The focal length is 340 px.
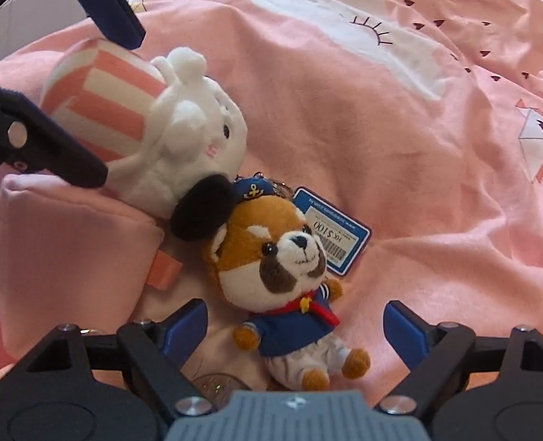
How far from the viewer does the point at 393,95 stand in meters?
0.220

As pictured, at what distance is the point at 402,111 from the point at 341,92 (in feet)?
0.147

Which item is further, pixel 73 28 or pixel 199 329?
pixel 73 28

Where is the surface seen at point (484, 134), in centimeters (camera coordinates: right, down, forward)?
(17.6, -7.3, 24.4)

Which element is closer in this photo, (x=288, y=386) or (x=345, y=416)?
(x=345, y=416)

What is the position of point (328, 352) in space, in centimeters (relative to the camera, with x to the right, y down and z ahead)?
(3.0, 7.1, 17.6)

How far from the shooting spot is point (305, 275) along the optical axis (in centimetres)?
17.2

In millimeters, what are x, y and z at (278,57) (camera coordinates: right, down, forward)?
(3, -109, 217)

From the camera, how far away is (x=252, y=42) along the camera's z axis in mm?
220

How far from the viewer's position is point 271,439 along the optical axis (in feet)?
0.150

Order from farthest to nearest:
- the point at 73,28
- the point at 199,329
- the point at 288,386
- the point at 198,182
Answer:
the point at 73,28, the point at 288,386, the point at 198,182, the point at 199,329

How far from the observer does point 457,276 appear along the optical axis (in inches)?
7.80

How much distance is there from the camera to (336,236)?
0.727 feet

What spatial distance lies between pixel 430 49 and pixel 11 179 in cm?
32.6

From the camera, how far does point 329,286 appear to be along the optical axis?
20.3cm

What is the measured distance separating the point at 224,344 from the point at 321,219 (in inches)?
4.06

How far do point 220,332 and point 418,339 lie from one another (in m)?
0.143

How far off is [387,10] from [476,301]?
12.20 inches

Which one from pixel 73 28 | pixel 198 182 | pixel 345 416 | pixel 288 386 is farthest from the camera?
pixel 73 28

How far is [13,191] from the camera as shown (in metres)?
0.123

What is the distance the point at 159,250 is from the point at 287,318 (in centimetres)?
7.6

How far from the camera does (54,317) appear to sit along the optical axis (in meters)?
0.151
